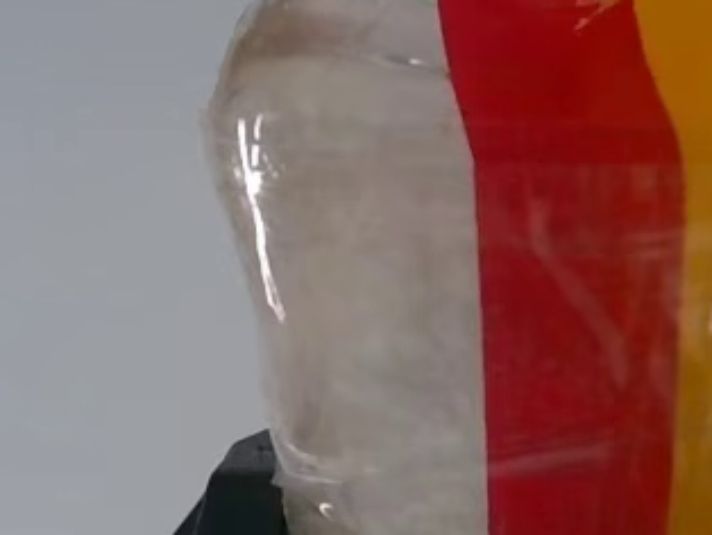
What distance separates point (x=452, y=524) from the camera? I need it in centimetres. ~6.3cm
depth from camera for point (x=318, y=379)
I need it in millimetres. ~64mm
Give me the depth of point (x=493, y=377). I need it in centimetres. ~5.9cm
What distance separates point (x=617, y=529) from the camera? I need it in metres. ~0.061m
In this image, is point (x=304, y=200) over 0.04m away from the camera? yes
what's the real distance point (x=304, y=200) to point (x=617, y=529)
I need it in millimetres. ~32mm
